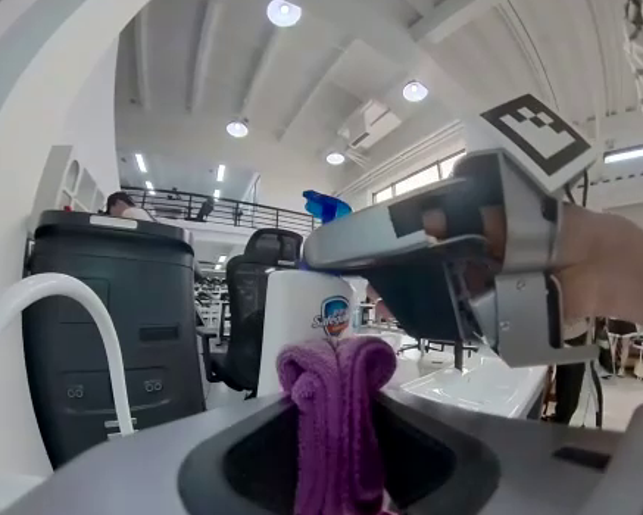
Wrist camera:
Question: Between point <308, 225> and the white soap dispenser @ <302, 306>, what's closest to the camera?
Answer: white soap dispenser @ <302, 306>

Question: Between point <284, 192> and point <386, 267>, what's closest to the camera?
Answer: point <386, 267>

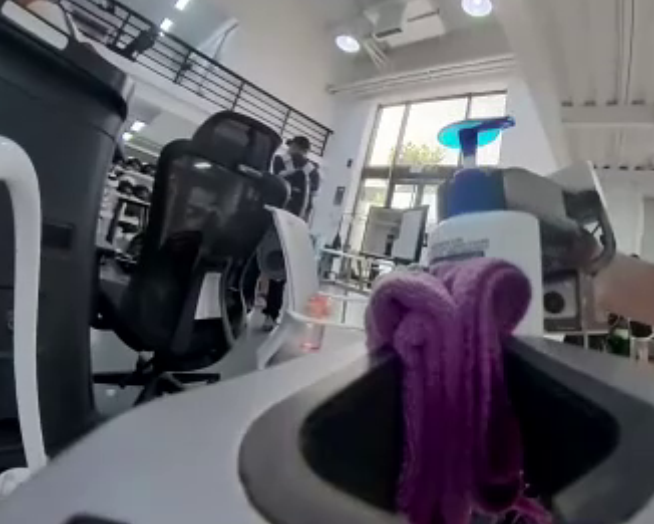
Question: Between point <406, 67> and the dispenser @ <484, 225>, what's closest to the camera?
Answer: dispenser @ <484, 225>

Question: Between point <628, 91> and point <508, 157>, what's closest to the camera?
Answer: point <628, 91>

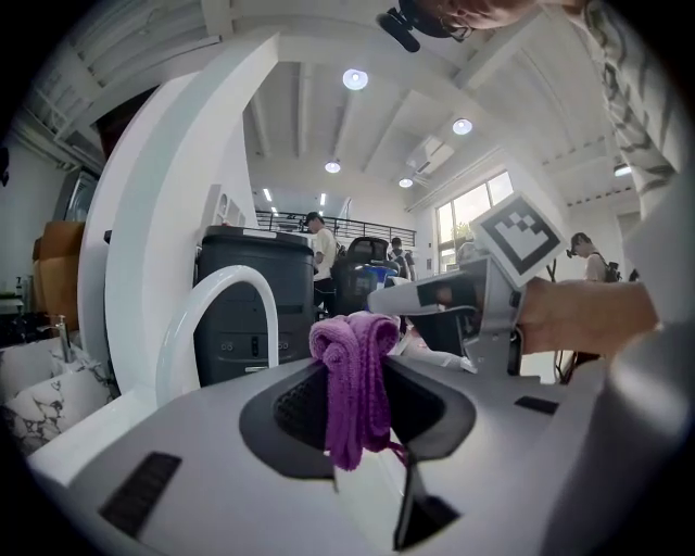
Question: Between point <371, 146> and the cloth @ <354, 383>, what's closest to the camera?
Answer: cloth @ <354, 383>

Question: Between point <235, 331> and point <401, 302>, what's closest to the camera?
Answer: point <401, 302>

